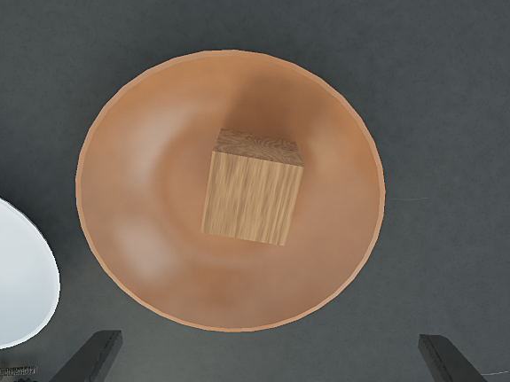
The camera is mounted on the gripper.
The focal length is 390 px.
[request] In the approach direction, what's the distance between the fingertips and the block seen at (252, 187)? In millimeters, please. Number only.
[reply] 116
[request] What is the Euclidean distance from the gripper fingertips to the bowl seen at (168, 180)? In millimeters, please. Number only.
[reply] 178
[request] Is point (193, 237) further left than the gripper is?
[reply] yes
